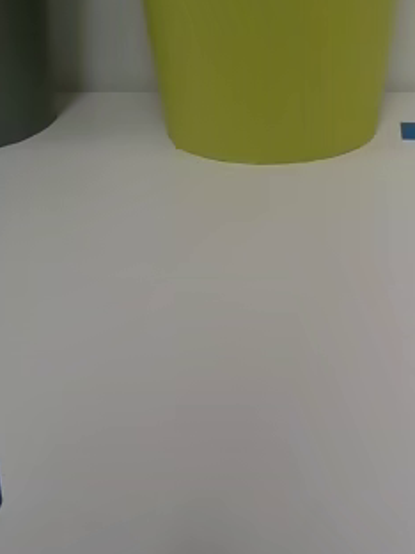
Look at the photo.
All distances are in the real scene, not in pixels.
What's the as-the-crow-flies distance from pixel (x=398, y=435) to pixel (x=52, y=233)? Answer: 22.9 cm
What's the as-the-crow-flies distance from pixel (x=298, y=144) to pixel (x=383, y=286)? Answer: 16.2 cm
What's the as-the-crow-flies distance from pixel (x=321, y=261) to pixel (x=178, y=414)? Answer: 12.7 cm
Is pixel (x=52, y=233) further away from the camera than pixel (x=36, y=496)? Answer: Yes
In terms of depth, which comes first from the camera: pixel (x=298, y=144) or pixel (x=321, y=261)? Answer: Pixel (x=321, y=261)
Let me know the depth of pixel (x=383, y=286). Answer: 32.2 cm
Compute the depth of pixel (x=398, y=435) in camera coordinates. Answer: 23.8 cm
